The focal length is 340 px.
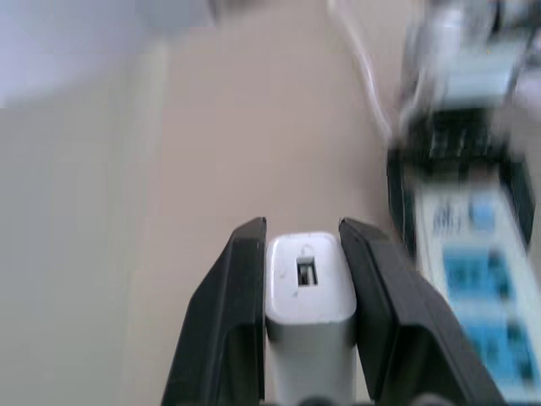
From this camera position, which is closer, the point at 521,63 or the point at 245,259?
the point at 245,259

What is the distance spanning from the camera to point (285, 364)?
0.077 m

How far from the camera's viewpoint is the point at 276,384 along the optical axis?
84mm

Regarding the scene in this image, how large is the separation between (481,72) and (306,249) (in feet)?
0.617

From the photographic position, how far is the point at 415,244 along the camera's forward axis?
242 millimetres

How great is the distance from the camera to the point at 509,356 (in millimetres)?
186

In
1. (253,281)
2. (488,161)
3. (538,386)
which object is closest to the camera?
(253,281)

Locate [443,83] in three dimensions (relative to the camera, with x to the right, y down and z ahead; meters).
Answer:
(0.109, -0.076, 0.208)

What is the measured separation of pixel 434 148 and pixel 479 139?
3.0 centimetres

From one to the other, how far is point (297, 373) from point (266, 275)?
0.024 m

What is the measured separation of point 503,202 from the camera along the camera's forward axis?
9.07 inches

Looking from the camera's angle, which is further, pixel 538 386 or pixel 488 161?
pixel 488 161

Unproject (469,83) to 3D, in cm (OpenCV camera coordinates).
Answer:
(12.4, -7.5, 20.4)

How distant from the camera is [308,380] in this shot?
0.079 meters

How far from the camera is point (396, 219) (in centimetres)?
25.6

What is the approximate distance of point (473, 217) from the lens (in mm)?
231

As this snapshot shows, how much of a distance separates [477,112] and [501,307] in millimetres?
126

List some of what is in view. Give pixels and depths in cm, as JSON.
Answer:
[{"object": "white charger", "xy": [308, 287], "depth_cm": 7.6}]
